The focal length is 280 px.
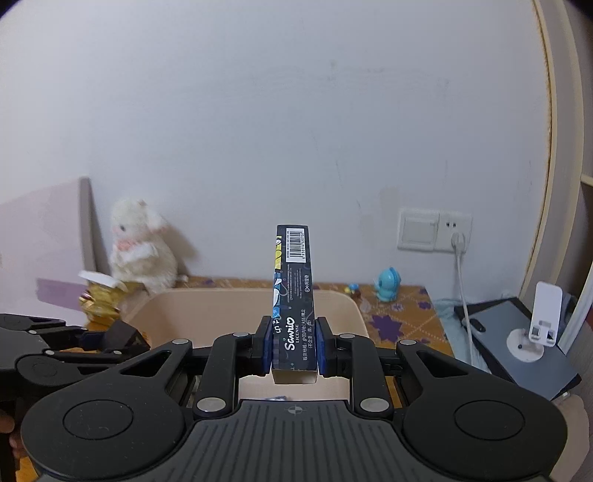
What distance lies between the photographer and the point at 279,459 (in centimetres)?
4.1

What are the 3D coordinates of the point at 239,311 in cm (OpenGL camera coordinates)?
(-8.4, -7.6, -39.5)

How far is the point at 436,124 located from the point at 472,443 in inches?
22.72

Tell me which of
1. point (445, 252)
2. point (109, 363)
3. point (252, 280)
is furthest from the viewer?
point (252, 280)

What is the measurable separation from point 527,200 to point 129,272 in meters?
0.94

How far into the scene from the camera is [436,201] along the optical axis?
0.53 metres

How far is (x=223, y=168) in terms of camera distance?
552mm

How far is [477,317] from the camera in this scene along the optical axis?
523 mm

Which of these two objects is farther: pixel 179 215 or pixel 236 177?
pixel 179 215

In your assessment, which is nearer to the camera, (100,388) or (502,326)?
(100,388)

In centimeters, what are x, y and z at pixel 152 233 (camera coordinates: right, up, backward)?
(-31.3, 5.8, -53.9)

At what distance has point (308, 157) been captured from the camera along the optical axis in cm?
52.5

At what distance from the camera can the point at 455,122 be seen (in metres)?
0.45

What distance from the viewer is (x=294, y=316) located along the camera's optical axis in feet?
0.43

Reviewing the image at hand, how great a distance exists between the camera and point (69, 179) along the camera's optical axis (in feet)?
1.85

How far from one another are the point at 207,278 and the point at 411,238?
0.49 meters

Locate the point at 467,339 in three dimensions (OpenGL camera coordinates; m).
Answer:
(0.369, -0.171, -0.500)

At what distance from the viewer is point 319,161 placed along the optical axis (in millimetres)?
526

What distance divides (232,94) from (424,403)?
58.6 cm

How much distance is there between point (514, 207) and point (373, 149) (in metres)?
0.38

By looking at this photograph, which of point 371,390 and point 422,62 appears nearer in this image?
point 371,390

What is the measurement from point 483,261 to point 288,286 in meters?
0.63

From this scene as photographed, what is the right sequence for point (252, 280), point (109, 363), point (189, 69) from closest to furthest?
point (109, 363)
point (189, 69)
point (252, 280)
